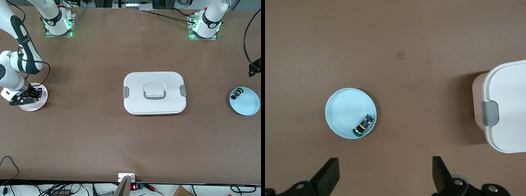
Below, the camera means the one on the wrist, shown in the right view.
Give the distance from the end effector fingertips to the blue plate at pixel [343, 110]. 0.449 meters
